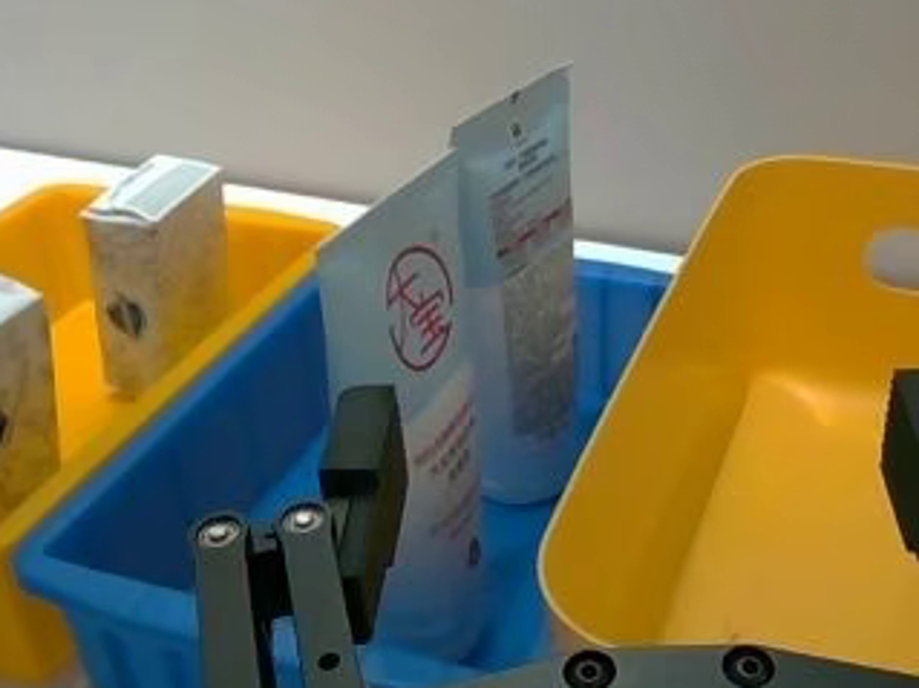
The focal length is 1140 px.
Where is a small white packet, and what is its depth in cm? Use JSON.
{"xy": [157, 223], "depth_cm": 44.3}
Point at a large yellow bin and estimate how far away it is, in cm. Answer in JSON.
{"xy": [721, 516], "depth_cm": 43.9}
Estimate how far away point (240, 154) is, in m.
0.732
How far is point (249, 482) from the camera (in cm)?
44.1
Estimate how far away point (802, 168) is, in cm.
44.6
